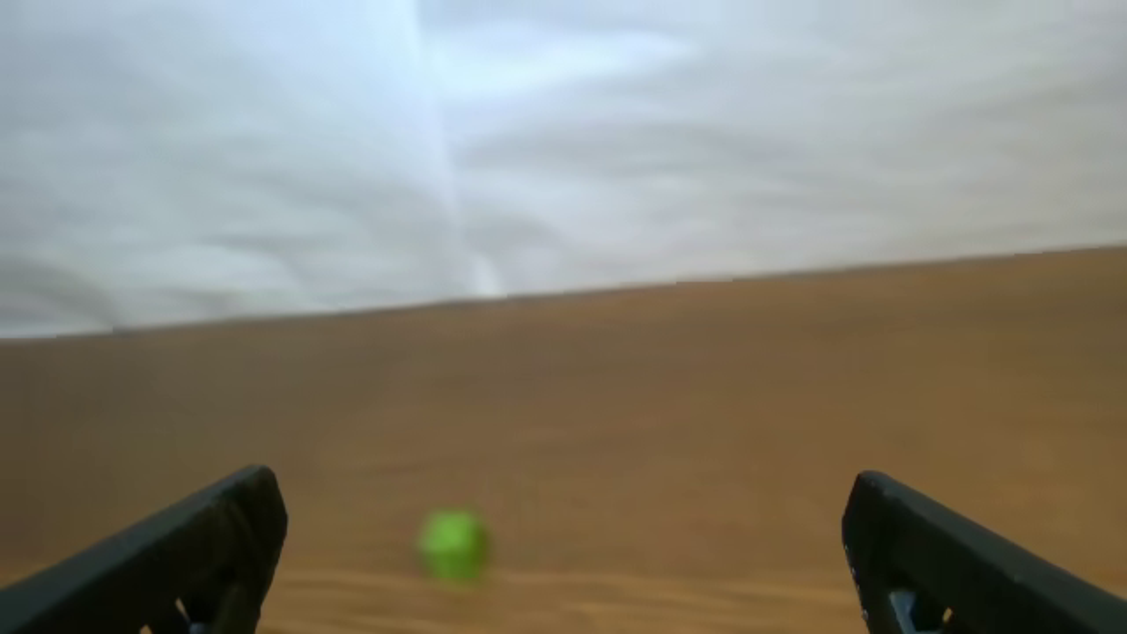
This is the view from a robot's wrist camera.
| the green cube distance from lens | 0.323 metres |
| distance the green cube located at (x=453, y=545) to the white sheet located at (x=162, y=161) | 0.557 metres |
